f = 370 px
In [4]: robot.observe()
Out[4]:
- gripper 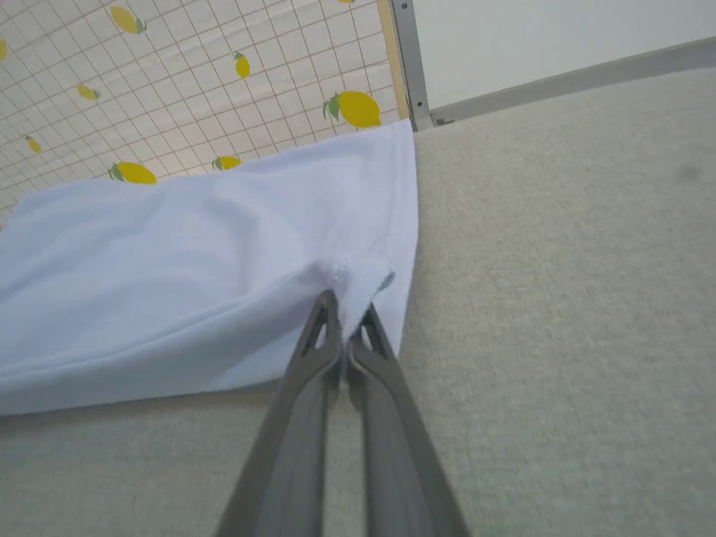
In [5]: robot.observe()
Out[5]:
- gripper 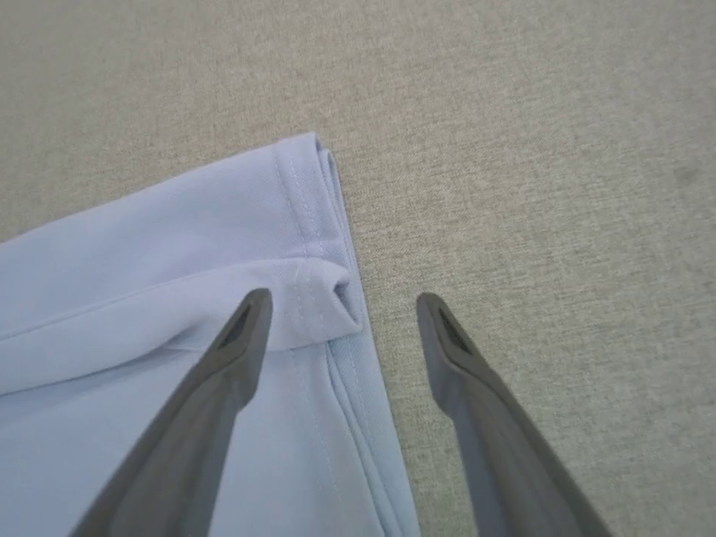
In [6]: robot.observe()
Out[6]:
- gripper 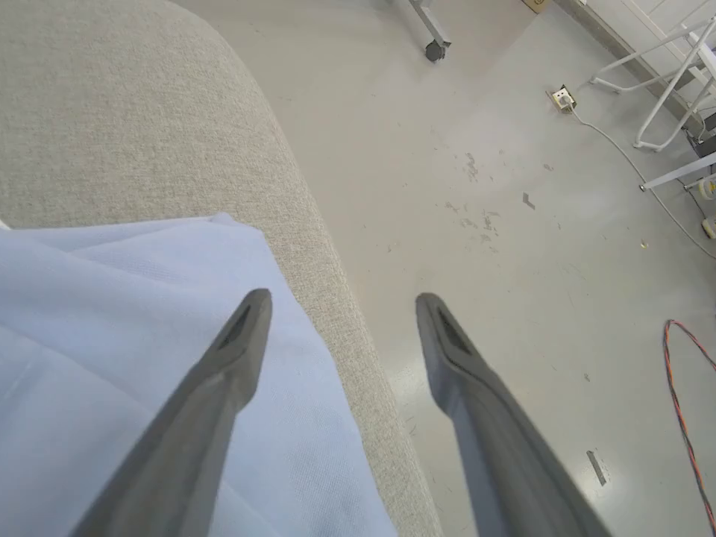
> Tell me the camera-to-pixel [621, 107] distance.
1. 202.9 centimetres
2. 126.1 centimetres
1.
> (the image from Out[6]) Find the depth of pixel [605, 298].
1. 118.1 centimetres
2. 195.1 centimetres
1.
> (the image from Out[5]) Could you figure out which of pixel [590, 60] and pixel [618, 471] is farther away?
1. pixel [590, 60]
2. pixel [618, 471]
1.
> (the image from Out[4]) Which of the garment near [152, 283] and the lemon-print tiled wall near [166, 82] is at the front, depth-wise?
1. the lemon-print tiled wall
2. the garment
2.
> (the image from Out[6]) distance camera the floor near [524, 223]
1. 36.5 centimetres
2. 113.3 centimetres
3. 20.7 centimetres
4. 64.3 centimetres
2.
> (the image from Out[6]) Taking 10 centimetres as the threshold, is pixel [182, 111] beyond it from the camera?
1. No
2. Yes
2.
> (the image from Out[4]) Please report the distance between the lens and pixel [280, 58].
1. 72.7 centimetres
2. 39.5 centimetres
1.
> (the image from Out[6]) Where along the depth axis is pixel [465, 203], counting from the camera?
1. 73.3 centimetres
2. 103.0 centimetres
2.
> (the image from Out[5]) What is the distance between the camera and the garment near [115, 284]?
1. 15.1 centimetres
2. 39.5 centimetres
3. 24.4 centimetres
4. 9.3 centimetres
1.
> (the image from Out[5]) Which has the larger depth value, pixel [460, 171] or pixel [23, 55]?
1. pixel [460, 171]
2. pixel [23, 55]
2.
